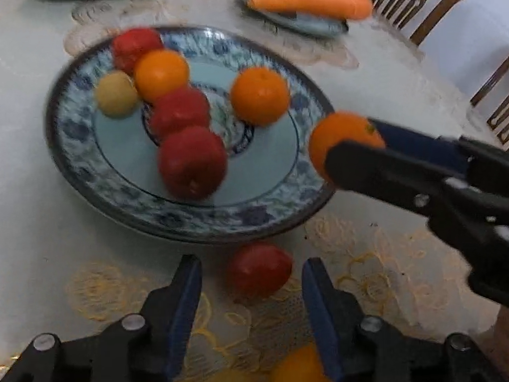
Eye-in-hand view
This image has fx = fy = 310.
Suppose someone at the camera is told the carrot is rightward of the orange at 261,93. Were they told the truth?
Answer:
Yes
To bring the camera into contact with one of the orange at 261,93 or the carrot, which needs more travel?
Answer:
The carrot
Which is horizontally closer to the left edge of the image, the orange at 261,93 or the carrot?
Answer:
The orange
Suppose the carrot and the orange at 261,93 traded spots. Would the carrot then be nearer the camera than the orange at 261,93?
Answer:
Yes
